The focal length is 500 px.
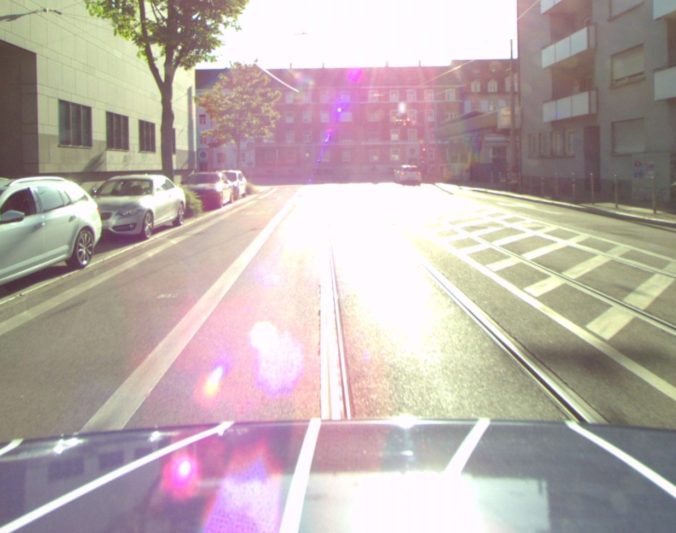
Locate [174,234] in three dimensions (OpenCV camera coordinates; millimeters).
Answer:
(-4281, -885, 12873)

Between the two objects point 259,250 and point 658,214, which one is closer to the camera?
point 259,250

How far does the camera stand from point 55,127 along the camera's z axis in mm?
16162

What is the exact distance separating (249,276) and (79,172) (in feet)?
45.6

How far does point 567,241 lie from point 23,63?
16.5m

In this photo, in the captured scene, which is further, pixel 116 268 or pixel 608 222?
pixel 608 222

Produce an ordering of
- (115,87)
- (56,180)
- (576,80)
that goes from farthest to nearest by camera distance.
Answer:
(576,80), (115,87), (56,180)

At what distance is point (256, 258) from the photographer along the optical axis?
30.4ft

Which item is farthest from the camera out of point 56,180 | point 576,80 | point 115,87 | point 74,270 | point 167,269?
point 576,80

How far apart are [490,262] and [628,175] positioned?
14.9 metres

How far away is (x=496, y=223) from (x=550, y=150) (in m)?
15.2

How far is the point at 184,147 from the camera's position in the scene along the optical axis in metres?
31.9

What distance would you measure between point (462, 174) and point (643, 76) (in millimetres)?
21265

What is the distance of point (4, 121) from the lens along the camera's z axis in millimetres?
15333

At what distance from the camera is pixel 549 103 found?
2560 cm

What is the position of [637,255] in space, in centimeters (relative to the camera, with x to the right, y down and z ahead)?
(526, -28, 917)

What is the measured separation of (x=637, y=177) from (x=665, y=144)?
1.45 m

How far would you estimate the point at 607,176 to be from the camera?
21.3 m

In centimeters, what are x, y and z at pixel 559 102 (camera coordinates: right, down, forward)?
(1085, -809, 2385)

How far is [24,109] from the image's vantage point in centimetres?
1496

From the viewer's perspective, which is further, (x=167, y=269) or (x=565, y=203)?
(x=565, y=203)

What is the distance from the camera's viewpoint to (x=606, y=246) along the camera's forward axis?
33.5 feet

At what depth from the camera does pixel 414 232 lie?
40.2 feet
